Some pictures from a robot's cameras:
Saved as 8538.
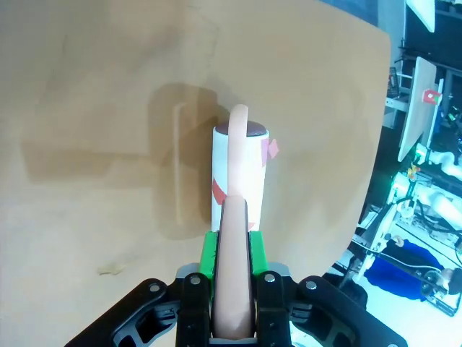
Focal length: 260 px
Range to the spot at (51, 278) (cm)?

roughly 15.1 centimetres

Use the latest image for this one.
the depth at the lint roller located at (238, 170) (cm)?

roughly 15.7 centimetres

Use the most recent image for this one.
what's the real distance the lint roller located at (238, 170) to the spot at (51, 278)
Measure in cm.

roughly 15.8 centimetres

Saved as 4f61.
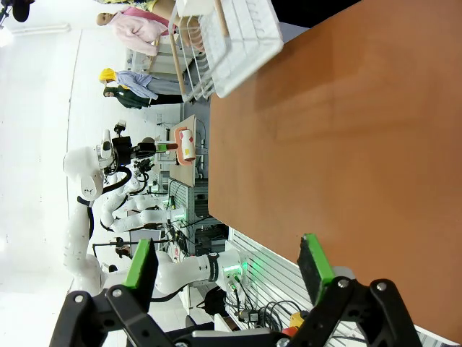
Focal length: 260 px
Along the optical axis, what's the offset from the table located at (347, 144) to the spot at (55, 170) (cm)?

roughly 264.8 centimetres

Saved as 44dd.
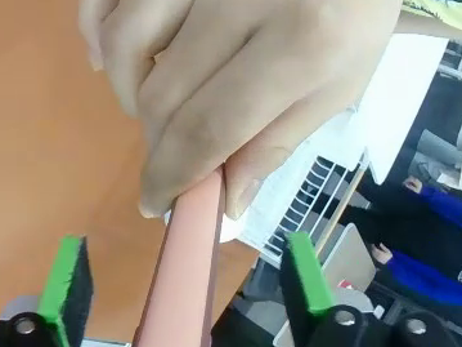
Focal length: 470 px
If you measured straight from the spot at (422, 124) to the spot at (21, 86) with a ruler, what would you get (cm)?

roughly 281.6 centimetres

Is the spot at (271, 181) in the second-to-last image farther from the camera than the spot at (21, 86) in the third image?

yes

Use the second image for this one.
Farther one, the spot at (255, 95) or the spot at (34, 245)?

the spot at (34, 245)

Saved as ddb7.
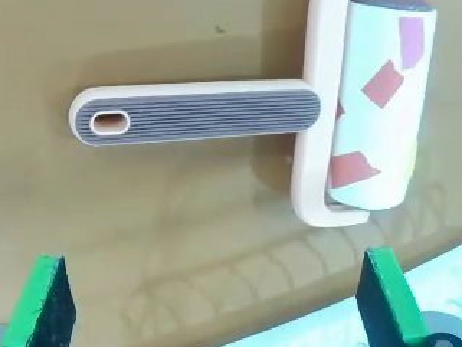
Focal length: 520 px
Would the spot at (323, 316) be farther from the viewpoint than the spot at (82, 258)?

yes

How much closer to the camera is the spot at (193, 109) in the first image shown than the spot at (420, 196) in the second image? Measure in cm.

14.9 centimetres

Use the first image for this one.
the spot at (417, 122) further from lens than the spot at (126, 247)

yes

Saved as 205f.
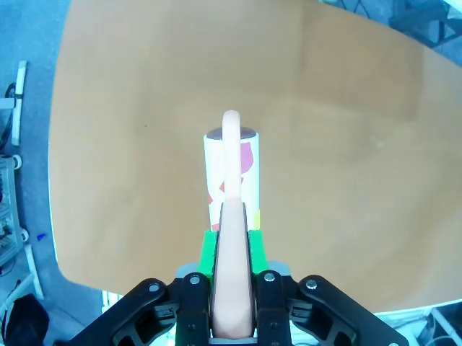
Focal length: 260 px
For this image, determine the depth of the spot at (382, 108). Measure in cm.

roughly 39.0 centimetres

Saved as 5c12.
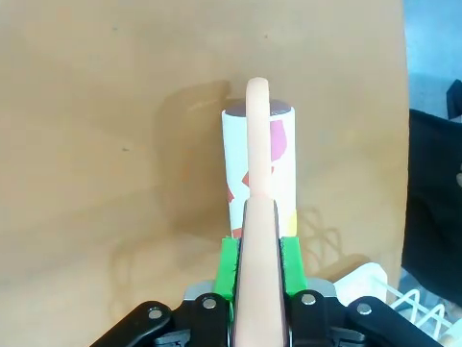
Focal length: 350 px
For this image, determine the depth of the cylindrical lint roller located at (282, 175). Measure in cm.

roughly 18.3 centimetres

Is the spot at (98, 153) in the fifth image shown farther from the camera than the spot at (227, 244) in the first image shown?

yes

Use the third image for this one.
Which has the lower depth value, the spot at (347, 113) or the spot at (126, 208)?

the spot at (126, 208)

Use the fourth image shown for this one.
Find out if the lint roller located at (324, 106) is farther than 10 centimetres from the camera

yes

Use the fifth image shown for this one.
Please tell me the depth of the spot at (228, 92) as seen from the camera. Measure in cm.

roughly 38.5 centimetres

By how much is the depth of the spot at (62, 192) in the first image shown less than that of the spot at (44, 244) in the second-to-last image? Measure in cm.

116.6 centimetres

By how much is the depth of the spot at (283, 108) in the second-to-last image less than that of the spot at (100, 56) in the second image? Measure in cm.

292.9 centimetres

